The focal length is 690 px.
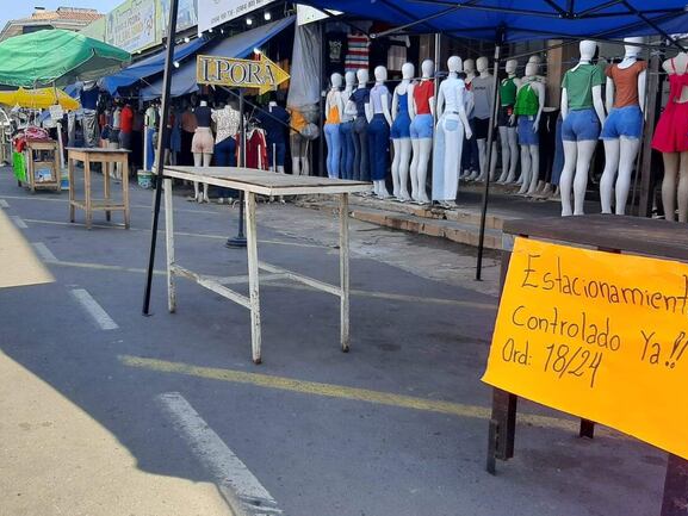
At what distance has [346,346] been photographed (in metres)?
4.69

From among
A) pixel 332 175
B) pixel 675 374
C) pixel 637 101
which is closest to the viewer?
pixel 675 374

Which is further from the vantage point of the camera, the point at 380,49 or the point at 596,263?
the point at 380,49

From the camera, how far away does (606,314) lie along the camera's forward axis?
2686 millimetres

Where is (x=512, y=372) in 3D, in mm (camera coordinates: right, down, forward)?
(707, 483, 2955)

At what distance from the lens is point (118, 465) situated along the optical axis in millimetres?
3053

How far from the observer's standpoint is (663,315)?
251 cm

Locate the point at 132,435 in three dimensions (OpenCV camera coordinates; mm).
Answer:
(-1039, 875, 3343)

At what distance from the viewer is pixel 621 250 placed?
8.77 feet

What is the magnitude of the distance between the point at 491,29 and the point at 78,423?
5051 millimetres

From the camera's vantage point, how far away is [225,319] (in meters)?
5.32

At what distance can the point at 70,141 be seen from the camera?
2277 centimetres

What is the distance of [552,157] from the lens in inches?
433

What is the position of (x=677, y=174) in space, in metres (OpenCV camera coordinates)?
(3.56, -0.89, 7.58)

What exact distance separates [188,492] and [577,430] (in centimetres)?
202

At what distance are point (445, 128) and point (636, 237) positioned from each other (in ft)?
23.9

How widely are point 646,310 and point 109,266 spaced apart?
5744 mm

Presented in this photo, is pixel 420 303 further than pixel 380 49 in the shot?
No

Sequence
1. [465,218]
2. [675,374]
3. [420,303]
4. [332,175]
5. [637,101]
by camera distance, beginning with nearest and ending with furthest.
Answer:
1. [675,374]
2. [420,303]
3. [637,101]
4. [465,218]
5. [332,175]

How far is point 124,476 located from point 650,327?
2216 mm

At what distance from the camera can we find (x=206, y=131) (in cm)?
1331

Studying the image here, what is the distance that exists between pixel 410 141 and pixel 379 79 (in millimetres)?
1192

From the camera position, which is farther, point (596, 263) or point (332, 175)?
point (332, 175)
